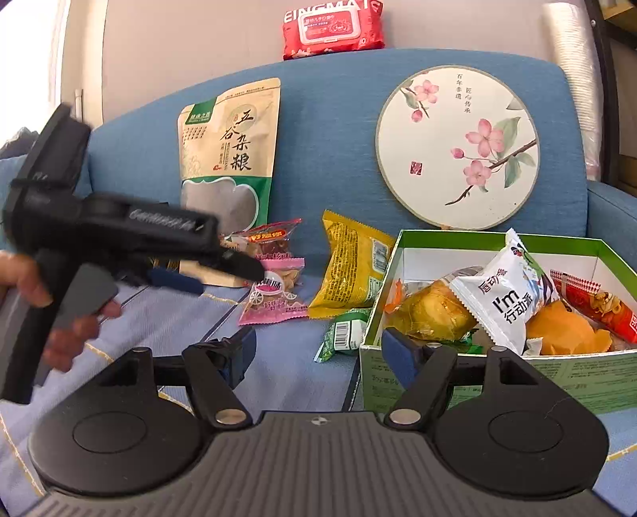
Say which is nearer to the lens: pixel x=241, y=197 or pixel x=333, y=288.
pixel x=333, y=288
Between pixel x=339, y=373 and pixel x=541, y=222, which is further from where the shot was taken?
pixel x=541, y=222
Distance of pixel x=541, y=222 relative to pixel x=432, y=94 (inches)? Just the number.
8.3
